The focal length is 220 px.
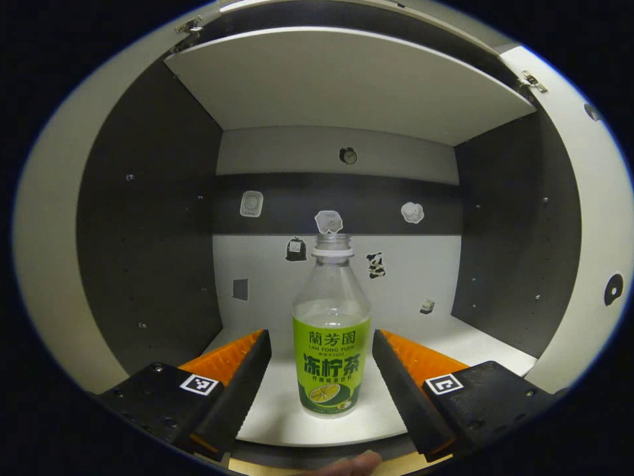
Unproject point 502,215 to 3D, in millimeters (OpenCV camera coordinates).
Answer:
(305, -45, 246)

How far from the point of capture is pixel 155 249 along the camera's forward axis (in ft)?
0.573

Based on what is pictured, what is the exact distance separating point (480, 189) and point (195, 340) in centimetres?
55.2

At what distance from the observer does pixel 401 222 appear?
349 millimetres

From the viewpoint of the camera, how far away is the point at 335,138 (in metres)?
0.342

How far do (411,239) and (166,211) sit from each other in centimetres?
37.7

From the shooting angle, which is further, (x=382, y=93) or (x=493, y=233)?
(x=493, y=233)

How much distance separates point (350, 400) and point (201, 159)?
1.277 ft

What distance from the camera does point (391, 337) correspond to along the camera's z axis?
124 mm

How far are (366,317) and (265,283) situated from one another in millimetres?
225

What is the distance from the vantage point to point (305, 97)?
0.243 metres

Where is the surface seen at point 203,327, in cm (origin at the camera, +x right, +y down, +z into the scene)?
(-17.5, 15.4, 26.3)

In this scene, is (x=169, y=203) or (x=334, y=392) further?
(x=169, y=203)

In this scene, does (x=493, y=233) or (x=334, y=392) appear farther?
(x=493, y=233)

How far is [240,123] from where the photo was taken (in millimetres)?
311

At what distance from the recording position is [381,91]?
215 mm

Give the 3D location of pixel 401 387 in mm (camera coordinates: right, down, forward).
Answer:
(42, 86, 75)

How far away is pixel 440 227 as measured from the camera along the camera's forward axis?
35.6 centimetres

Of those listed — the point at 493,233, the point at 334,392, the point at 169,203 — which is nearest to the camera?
the point at 334,392

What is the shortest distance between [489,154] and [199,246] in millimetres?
519

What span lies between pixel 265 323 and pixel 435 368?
0.306m

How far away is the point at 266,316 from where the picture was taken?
12.94 inches

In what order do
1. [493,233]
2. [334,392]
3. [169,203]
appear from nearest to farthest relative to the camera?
[334,392] < [169,203] < [493,233]
